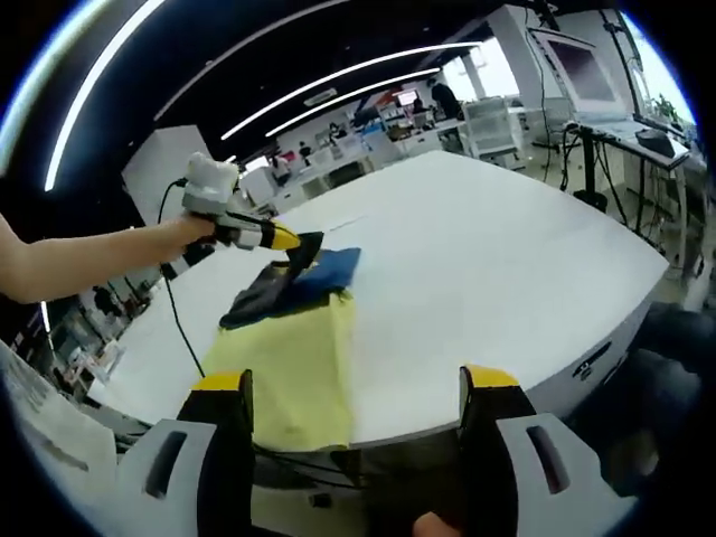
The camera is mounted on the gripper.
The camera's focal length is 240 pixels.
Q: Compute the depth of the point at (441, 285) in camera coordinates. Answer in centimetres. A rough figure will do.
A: Roughly 30 centimetres.
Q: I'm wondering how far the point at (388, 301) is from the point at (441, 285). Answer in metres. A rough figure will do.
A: Roughly 0.08 metres.
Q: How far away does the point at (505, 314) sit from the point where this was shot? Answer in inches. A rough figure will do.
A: Roughly 9 inches.
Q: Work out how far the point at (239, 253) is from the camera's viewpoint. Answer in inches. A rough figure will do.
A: Roughly 38 inches.
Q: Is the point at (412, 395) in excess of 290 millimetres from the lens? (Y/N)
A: N.
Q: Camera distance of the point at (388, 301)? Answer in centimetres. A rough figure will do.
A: Roughly 33 centimetres.
